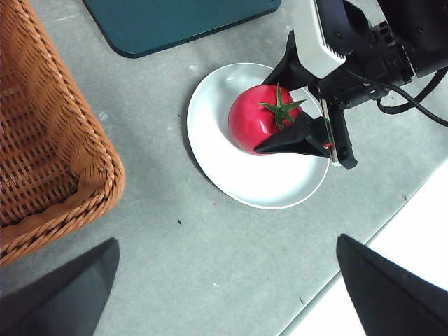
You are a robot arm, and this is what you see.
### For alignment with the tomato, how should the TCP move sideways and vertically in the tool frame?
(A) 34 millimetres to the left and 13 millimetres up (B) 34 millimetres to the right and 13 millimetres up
(B)

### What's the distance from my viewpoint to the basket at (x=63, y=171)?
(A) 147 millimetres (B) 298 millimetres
(B)

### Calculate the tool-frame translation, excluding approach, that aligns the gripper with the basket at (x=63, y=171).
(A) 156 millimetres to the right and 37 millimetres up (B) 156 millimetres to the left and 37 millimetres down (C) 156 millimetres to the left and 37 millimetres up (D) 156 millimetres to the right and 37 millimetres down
(B)

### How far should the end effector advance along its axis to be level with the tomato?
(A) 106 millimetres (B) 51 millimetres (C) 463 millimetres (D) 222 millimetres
(D)

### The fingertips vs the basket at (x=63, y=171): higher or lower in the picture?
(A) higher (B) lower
(B)

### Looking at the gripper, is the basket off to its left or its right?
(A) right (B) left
(B)

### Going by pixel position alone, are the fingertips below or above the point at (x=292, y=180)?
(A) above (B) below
(B)

